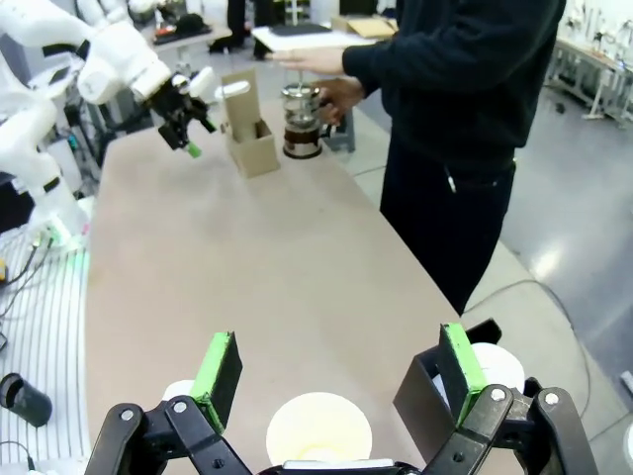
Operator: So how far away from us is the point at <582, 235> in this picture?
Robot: 1.88 metres
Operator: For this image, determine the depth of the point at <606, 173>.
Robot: 2.40 metres
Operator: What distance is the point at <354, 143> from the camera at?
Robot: 2.55 metres
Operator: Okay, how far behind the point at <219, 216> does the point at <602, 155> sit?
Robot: 1.91 metres
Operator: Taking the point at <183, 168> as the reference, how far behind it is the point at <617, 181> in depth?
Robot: 1.49 metres
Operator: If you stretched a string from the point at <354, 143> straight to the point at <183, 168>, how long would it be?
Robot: 1.89 metres
